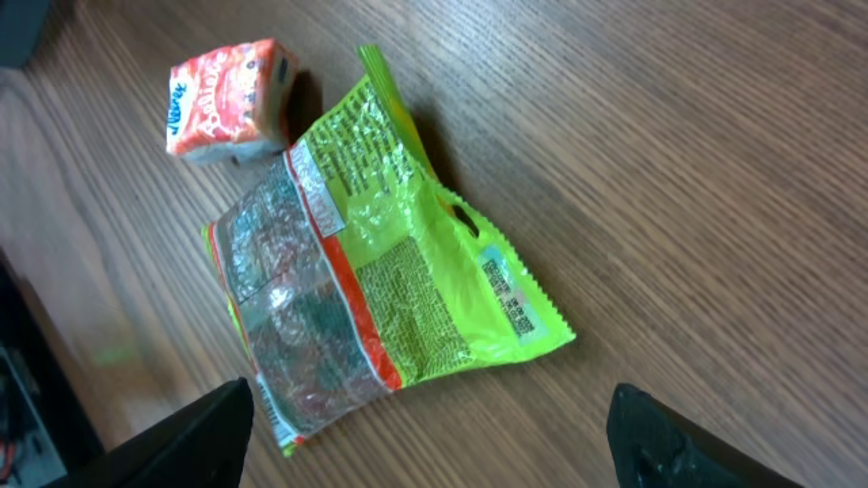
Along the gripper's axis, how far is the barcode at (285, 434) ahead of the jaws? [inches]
Roughly 3.5in ahead of the tips.

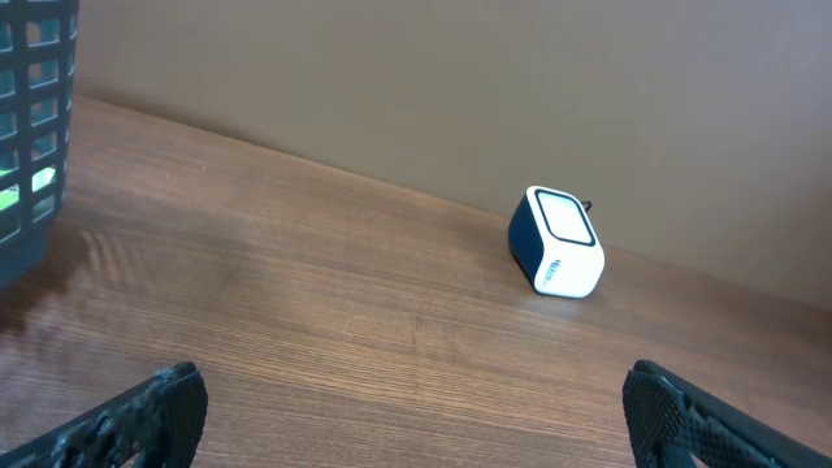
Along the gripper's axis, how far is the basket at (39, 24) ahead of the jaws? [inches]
Roughly 7.3in ahead of the tips.

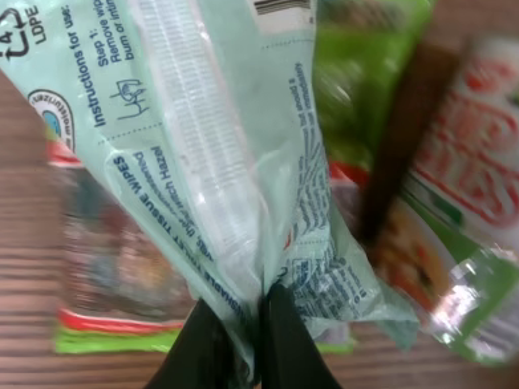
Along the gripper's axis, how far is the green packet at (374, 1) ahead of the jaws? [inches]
Roughly 3.8in ahead of the tips.

